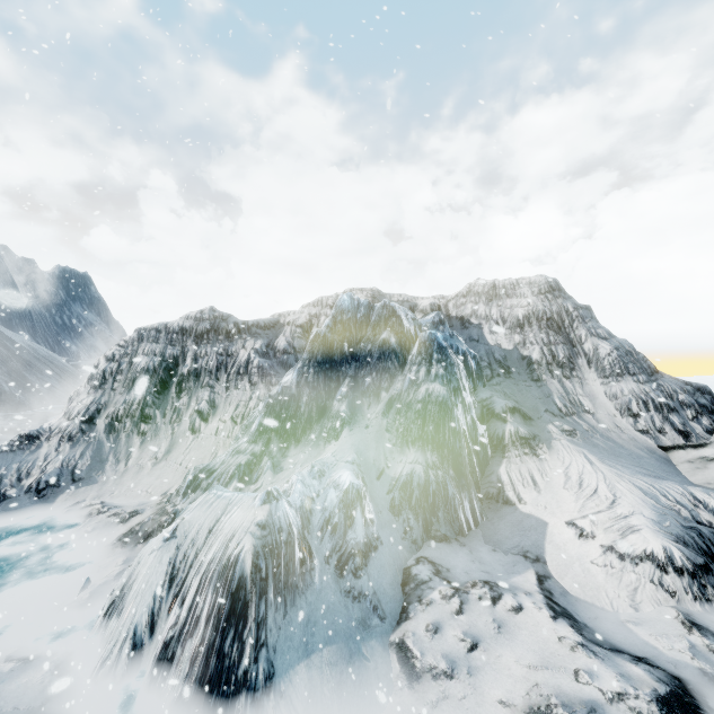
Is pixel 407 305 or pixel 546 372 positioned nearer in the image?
pixel 546 372

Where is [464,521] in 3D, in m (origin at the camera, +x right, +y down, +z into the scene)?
(1.96, 3.01, 6.58)

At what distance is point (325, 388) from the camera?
31.8 feet

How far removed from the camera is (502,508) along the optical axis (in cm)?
704

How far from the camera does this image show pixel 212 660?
3.97m

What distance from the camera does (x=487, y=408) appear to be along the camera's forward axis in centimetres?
891

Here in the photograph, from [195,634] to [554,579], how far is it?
491cm

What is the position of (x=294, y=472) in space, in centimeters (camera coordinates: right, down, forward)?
(-131, 243, 758)

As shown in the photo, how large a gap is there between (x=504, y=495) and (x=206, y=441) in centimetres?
825

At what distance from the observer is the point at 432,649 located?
13.6 ft

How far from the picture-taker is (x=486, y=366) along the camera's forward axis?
1073cm

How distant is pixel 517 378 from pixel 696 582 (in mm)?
6097

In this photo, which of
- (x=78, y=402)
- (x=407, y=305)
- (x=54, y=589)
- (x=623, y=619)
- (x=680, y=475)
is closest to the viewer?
(x=623, y=619)

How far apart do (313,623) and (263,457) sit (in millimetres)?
4186

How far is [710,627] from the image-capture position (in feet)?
14.4

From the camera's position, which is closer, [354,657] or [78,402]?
[354,657]

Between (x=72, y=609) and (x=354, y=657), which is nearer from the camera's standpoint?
(x=354, y=657)

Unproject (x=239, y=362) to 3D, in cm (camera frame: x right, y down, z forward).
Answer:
(-415, 21, 1275)

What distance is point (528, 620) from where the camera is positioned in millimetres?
4398

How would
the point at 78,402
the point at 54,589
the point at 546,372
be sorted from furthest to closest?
1. the point at 78,402
2. the point at 546,372
3. the point at 54,589

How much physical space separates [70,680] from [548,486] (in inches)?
310

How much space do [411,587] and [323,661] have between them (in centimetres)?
152

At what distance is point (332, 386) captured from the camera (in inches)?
385
